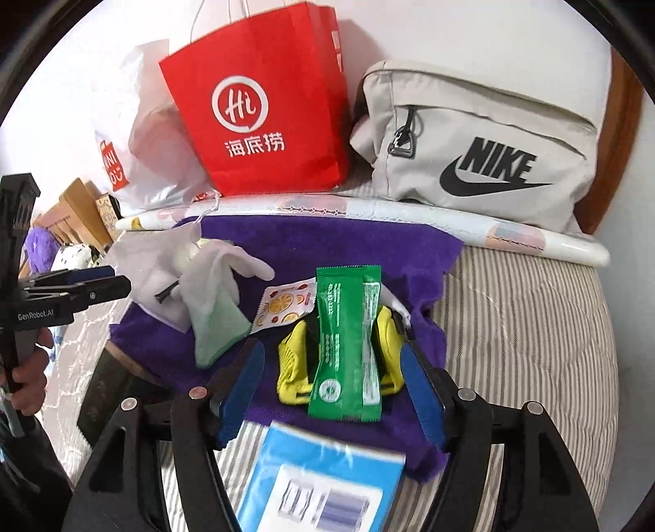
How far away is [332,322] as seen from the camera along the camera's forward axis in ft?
0.651

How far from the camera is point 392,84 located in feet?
0.719

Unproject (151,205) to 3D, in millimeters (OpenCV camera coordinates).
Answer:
(-323, -130, 349)

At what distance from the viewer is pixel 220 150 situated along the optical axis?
0.317 meters

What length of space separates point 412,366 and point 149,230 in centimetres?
50.0

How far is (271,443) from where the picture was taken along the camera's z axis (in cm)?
13.1

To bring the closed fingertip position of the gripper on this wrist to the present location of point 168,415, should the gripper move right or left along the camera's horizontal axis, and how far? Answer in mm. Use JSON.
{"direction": "left", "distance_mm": 57}

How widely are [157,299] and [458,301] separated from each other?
12.71 inches

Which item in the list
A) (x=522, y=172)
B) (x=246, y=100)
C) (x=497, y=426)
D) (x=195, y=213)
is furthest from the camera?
(x=195, y=213)

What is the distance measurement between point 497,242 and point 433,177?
0.104m

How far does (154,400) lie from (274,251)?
0.721 feet

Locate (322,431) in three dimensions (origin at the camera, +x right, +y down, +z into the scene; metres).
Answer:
(-0.007, 0.103, 0.147)

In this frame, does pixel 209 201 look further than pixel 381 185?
Yes

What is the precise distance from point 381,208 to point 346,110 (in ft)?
0.531

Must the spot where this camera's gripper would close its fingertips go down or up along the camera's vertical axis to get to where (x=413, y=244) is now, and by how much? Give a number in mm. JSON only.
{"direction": "up", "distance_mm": 69}

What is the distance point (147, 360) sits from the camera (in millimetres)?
195

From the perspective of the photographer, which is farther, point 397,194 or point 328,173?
point 328,173

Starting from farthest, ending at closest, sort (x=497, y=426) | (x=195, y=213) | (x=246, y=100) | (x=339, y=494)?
(x=195, y=213) > (x=246, y=100) > (x=339, y=494) > (x=497, y=426)

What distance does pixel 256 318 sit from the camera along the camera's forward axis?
23.3cm

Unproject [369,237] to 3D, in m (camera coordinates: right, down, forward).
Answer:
(0.038, -0.043, 0.257)

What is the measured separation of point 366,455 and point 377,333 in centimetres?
9.3

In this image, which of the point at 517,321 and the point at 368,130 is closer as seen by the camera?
the point at 517,321

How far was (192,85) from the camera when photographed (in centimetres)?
22.3

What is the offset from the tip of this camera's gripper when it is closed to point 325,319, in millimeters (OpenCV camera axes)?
(-7, -3, 72)

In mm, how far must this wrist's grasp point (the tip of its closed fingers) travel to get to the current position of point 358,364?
59

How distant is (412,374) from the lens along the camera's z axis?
9.8 cm

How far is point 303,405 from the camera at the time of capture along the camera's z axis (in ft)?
0.596
